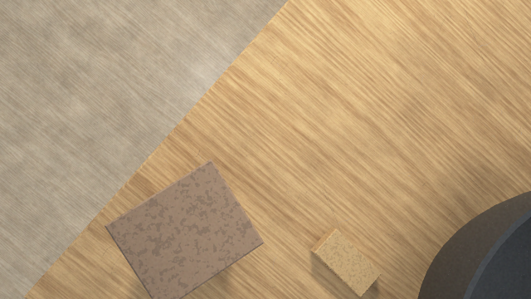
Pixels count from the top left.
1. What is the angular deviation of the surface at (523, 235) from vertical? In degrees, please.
90
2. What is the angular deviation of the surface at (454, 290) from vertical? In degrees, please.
4
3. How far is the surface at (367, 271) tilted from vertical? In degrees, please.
90
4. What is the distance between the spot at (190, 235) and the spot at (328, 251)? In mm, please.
188
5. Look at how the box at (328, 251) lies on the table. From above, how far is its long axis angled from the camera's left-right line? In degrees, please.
44
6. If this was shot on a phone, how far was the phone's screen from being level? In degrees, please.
9
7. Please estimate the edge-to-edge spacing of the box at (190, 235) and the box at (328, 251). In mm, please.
71
